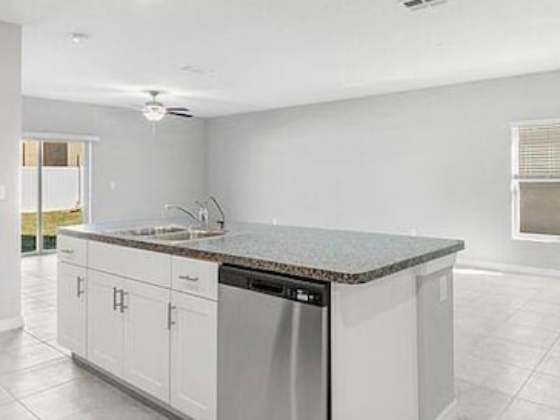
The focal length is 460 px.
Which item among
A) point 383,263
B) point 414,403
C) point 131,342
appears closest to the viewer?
point 383,263

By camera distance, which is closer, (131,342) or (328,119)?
(131,342)

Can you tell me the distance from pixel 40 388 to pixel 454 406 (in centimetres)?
241

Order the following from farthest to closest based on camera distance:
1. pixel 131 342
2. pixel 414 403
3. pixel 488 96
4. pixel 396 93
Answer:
1. pixel 396 93
2. pixel 488 96
3. pixel 131 342
4. pixel 414 403

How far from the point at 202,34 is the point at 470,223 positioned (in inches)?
171

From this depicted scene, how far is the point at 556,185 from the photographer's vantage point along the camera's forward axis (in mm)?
5502

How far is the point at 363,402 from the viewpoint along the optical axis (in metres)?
1.83

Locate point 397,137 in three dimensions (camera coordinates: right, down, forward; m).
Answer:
(1.87, -1.15, 7.02)

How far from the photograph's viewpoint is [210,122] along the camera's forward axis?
10355 mm

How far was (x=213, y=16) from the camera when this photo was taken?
368 cm

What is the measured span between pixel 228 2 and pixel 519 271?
4.89 m

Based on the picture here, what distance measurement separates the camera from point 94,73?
231 inches

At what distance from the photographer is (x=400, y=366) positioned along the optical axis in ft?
6.66

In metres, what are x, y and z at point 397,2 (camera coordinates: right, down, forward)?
(0.89, -1.57, 3.28)

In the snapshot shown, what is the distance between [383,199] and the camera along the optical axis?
288 inches

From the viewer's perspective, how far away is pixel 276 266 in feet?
6.12

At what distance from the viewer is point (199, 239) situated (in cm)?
279

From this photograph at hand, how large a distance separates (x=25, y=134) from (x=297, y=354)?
747 cm

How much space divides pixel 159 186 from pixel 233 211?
1588 mm

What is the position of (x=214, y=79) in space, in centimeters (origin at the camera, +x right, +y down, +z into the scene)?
(-86, -176, 612)

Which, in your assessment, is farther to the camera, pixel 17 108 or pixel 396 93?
pixel 396 93

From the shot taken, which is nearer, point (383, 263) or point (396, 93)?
point (383, 263)

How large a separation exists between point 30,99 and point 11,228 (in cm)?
444
